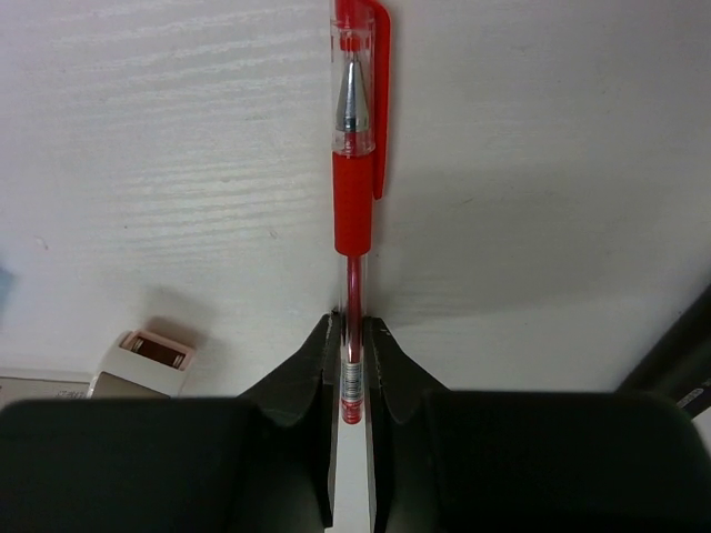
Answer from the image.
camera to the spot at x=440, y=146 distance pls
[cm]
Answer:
Around 11.0 centimeters.
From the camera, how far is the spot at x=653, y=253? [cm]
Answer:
The spot at x=653, y=253 sits about 12.2 centimeters away.
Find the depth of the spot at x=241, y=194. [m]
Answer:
0.125 meters from the camera.
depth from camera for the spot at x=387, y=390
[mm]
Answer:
Somewhere near 83 millimeters.
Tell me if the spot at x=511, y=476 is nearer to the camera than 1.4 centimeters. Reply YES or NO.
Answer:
NO
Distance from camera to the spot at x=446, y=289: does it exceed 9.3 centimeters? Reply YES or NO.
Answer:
YES
